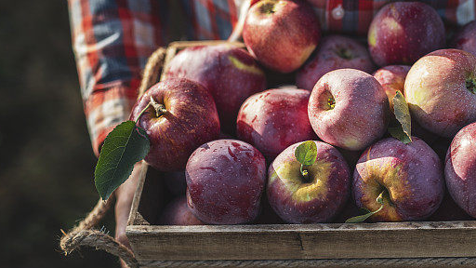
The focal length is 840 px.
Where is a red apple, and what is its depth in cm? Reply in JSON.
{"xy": [220, 76], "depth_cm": 78.0}
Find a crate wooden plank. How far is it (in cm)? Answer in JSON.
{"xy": [338, 241], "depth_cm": 69.8}
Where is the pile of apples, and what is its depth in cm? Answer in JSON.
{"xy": [341, 120], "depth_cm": 70.4}
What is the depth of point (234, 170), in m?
0.701
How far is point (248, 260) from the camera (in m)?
0.723
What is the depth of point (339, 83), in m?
0.719
